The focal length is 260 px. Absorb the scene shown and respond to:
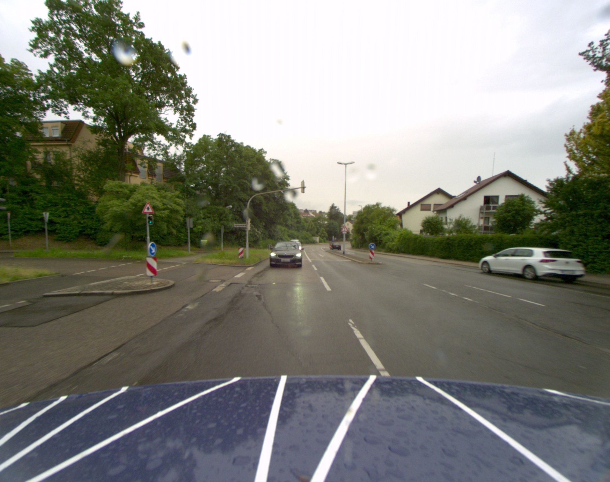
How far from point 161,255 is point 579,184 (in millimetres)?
24616

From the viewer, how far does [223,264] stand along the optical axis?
15276 millimetres

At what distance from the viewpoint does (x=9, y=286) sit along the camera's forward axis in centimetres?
802

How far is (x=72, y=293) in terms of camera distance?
6984 mm

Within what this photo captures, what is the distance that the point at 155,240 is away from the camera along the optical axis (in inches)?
1094

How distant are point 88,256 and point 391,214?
49.3m

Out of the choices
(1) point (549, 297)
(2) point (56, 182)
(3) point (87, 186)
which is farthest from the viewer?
(2) point (56, 182)

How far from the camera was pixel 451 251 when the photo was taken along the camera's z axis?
2576 cm

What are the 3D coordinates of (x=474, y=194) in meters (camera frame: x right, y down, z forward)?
(24.54, -6.82, 40.99)

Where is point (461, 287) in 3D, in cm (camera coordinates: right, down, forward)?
(540, 164, 972)

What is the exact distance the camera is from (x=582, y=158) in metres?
14.3

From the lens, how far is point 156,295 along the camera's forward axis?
745 cm

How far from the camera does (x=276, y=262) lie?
14.4 metres

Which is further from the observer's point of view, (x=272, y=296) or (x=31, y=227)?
(x=31, y=227)

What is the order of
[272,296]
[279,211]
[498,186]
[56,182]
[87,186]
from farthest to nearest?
[279,211], [498,186], [56,182], [87,186], [272,296]

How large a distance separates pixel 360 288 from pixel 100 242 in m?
26.4

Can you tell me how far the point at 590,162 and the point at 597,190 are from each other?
198cm

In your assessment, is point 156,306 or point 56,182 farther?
point 56,182

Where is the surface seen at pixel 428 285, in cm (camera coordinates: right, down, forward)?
(439, 162, 993)

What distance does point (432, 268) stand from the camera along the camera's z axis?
17.5 m

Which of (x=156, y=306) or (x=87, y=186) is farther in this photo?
(x=87, y=186)

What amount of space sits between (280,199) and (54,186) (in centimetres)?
3130

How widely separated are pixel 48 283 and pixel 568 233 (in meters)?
24.0
